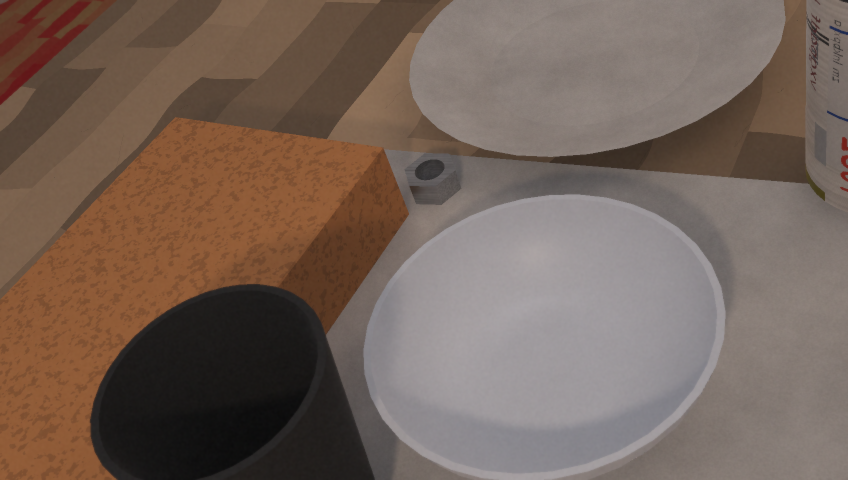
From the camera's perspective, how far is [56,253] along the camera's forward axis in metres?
0.479

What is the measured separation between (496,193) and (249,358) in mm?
186

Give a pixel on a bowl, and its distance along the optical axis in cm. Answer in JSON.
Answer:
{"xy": [545, 339], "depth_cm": 41.2}

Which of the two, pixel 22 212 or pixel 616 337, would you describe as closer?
pixel 616 337

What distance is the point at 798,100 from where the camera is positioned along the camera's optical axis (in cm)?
48.2

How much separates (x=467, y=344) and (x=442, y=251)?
0.043 m

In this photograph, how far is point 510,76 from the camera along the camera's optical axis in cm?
55.8

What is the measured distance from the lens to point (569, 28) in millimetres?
576

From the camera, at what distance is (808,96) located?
0.400m

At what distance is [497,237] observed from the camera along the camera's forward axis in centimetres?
42.8

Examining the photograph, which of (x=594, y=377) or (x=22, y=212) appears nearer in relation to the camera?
(x=594, y=377)

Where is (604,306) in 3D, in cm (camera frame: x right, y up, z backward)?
(7.9, -2.9, -41.3)

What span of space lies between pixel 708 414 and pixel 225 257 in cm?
22.4

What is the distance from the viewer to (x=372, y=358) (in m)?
0.383

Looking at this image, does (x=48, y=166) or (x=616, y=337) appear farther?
(x=48, y=166)

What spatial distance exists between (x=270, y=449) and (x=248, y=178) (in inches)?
8.80

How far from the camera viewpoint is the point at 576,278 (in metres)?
0.422

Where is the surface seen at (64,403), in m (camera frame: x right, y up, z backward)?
(-0.153, -0.070, -0.401)
